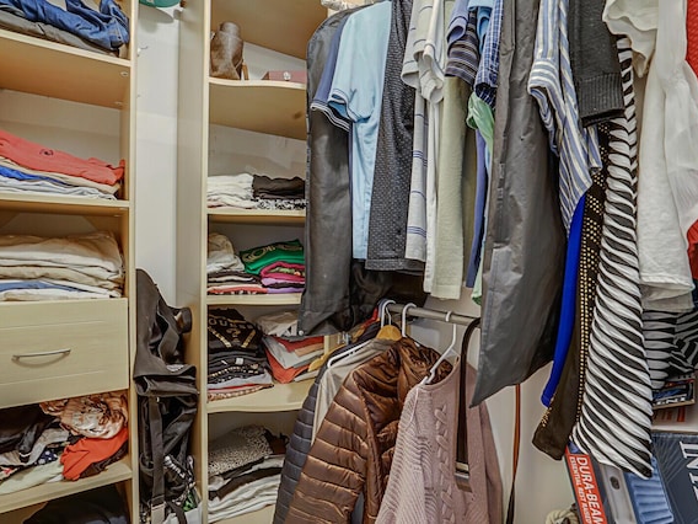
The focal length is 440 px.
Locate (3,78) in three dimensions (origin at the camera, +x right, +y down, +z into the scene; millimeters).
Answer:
(-924, -491, 1140)

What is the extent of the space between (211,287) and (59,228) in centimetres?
51

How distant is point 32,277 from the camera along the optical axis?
1.03 meters

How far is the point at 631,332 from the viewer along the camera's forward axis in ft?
1.92

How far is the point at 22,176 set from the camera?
101 centimetres

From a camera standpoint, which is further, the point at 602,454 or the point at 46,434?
the point at 46,434

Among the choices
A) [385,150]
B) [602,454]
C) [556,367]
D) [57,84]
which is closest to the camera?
[602,454]

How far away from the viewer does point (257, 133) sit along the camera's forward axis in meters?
1.63

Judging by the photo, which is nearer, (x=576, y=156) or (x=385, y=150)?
(x=576, y=156)

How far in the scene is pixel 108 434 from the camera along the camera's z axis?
112cm

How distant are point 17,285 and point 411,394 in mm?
937

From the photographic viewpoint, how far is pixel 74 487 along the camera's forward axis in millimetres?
1047

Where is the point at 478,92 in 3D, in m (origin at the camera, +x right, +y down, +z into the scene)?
(0.21, -0.28, 0.73)

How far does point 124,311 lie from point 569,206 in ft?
3.35

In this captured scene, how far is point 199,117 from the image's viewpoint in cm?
122

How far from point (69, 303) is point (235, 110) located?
0.75 metres

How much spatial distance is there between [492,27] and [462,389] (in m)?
0.69

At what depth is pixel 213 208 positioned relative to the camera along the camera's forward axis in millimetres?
1242

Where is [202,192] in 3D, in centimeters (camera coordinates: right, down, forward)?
(-41, -19, 121)

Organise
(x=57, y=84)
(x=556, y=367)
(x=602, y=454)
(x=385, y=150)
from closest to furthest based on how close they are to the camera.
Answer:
(x=602, y=454) → (x=556, y=367) → (x=385, y=150) → (x=57, y=84)

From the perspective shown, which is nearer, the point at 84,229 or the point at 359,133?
the point at 359,133

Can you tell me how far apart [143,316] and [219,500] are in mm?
593

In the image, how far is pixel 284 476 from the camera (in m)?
1.07
